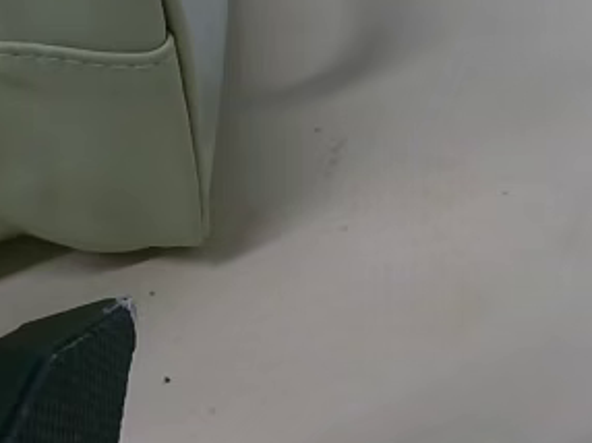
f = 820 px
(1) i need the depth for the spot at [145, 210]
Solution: 20.0 centimeters
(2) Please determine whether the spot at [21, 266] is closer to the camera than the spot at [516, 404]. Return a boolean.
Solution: false
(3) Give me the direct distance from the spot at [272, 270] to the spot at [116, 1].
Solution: 7.3 centimeters
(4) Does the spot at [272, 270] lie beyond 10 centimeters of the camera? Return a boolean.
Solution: true
